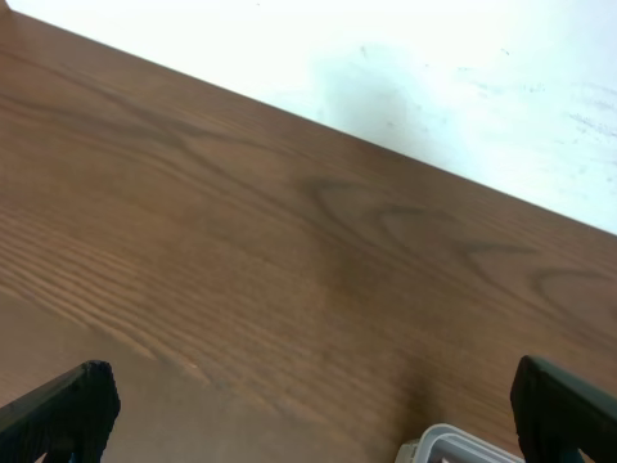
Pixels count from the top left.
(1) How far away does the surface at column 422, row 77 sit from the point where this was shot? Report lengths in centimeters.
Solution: 44.5 cm or so.
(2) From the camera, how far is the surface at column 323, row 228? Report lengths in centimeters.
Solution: It's 49.9 cm away.
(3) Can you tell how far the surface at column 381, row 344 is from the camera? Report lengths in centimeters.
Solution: 44.5 cm or so.
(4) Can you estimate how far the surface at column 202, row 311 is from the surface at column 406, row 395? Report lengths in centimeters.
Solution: They're about 22.8 cm apart.
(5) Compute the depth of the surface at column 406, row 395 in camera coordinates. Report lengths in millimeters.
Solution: Depth: 424 mm.
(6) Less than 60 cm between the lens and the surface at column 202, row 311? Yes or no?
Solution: Yes.
